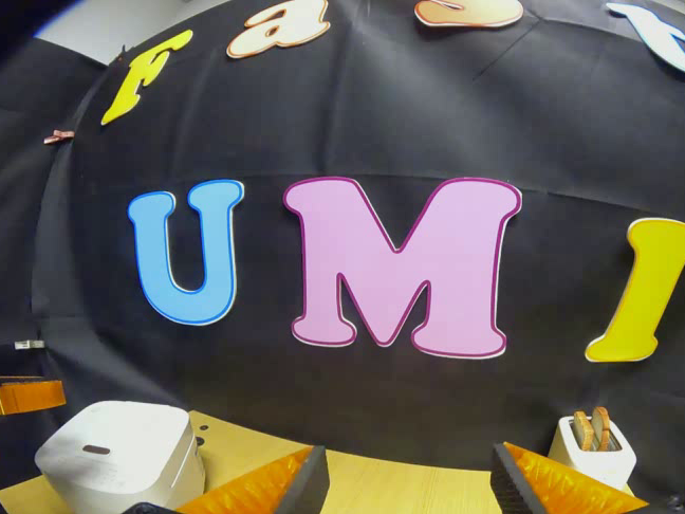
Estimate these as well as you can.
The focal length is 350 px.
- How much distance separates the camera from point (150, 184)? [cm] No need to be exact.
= 64
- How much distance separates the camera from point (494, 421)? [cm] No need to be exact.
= 51
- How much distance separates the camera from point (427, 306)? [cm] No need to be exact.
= 50
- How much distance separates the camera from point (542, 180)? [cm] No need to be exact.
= 44
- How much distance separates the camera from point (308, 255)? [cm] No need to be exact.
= 55
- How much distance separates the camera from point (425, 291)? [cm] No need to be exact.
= 50
